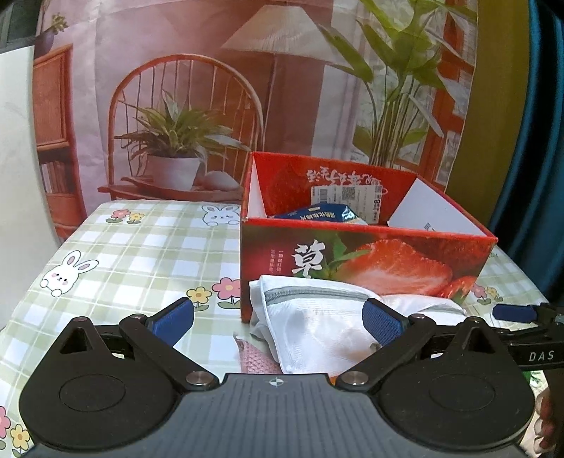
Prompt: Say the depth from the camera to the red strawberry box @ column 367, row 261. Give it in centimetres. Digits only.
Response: 23.6

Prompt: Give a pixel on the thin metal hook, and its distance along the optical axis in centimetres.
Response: thin metal hook not found

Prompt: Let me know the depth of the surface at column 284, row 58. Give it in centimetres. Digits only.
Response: 46.0

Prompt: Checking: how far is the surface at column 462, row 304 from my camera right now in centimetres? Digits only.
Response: 32.1

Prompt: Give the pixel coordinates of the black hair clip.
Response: not in view

